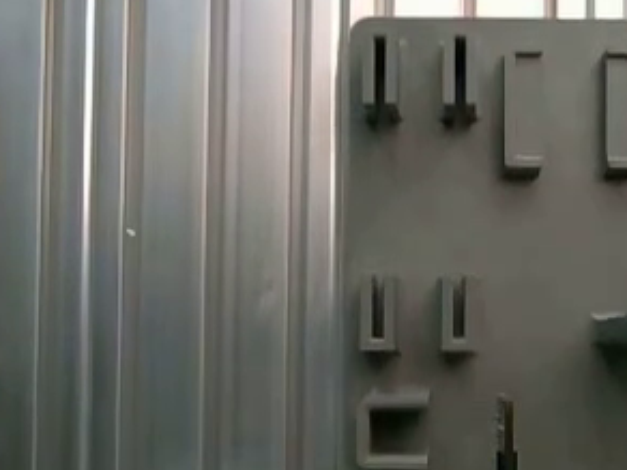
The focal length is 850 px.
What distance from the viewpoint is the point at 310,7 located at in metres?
0.430

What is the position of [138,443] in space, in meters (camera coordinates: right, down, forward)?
(-0.082, 0.099, 0.409)

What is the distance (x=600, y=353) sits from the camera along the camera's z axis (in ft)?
1.241

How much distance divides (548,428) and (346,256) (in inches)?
4.87

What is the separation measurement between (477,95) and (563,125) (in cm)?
4.3

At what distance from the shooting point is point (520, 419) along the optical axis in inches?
14.96

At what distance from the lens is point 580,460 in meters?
0.373

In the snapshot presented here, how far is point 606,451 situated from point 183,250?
0.724 feet

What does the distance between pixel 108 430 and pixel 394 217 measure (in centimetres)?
16.8

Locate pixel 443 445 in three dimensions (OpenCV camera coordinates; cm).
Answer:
(6.0, 9.7, 38.3)

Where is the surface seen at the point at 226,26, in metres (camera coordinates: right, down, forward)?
(-0.039, -0.098, 0.434)

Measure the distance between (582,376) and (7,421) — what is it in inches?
10.71

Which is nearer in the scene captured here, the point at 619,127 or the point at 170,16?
the point at 619,127

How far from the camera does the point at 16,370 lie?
16.67 inches

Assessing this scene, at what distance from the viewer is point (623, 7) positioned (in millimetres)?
407

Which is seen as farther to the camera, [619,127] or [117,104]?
[117,104]

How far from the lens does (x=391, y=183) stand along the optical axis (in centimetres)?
40.4

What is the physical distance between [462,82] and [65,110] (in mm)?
190

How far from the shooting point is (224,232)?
41.8 cm

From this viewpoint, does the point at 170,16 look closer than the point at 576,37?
No

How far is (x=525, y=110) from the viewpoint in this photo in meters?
0.390
